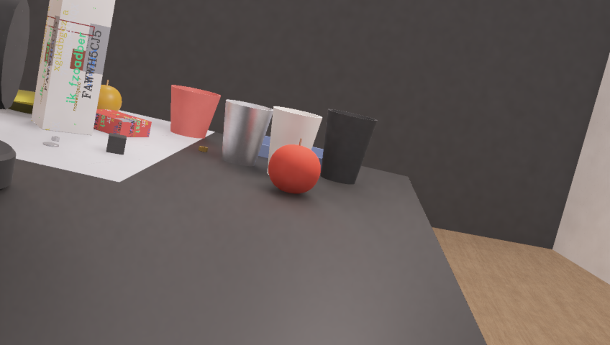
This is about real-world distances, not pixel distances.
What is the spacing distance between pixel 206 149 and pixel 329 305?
1.995 ft

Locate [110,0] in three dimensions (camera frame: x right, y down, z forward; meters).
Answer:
(-0.278, -0.246, 0.966)

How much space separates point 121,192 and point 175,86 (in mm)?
545

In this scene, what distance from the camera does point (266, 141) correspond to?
1.29 m

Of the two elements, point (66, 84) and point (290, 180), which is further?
point (66, 84)

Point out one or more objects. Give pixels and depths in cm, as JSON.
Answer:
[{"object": "cup", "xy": [192, 111], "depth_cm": 118.2}, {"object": "block", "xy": [116, 144], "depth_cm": 90.4}]

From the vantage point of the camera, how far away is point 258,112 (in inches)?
39.94

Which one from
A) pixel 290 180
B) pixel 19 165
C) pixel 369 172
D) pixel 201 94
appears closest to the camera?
pixel 19 165

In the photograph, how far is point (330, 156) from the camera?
3.518 feet

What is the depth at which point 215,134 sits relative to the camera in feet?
4.28

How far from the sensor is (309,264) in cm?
61.1

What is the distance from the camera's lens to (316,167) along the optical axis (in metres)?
0.89

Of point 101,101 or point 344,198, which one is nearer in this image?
point 344,198

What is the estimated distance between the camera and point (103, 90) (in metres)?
1.19

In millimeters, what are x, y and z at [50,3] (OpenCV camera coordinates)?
(-368, -245, 976)

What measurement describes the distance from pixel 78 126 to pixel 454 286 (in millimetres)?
611

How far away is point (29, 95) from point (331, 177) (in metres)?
0.55

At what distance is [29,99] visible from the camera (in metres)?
1.16
